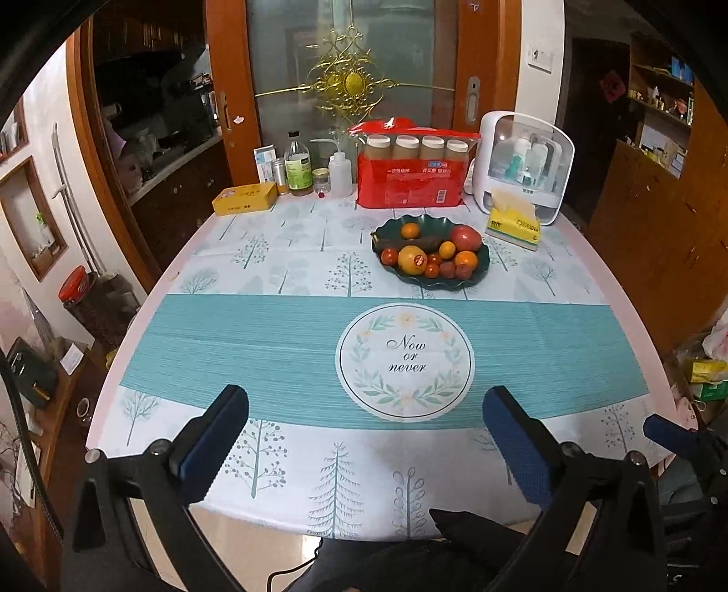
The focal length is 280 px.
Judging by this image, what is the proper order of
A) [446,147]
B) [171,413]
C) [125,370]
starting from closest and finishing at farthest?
[171,413], [125,370], [446,147]

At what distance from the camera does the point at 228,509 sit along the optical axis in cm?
24.8

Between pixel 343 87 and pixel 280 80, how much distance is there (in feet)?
0.633

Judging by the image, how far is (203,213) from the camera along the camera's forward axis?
1.709 metres

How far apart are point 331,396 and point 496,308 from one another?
0.321 meters

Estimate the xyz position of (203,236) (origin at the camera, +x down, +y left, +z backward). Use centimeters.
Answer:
(-19.7, 43.2, -65.7)

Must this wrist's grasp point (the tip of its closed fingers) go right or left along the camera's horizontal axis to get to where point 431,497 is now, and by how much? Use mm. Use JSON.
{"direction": "right", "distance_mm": 80}

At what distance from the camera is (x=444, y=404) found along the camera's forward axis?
350mm

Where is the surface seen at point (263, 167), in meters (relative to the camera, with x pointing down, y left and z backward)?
(-0.440, 0.309, -0.758)

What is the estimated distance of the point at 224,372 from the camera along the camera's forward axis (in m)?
0.384

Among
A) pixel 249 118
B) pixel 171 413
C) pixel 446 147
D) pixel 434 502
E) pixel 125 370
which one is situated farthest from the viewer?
pixel 249 118

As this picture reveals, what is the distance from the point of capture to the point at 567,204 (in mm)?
2205

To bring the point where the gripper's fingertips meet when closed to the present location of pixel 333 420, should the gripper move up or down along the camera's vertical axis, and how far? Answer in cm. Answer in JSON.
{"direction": "down", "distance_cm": 10.8}

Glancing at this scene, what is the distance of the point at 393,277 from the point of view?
520 millimetres

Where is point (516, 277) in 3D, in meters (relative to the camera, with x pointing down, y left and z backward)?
(-0.066, -0.321, -0.518)

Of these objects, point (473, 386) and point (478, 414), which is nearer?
point (478, 414)

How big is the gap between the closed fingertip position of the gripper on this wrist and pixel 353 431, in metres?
0.231

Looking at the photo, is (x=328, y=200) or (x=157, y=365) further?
(x=328, y=200)

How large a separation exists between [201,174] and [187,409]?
1912mm

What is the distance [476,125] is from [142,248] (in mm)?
1528

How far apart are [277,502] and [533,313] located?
0.509 m

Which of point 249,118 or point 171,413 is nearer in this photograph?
point 171,413

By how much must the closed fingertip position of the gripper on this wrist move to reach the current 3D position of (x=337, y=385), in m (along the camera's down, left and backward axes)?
(0.070, 0.033, -0.242)

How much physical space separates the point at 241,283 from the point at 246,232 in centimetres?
20.0

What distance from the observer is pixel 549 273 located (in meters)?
0.529

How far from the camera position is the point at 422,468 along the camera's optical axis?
11.51 inches

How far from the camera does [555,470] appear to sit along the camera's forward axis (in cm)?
5.8
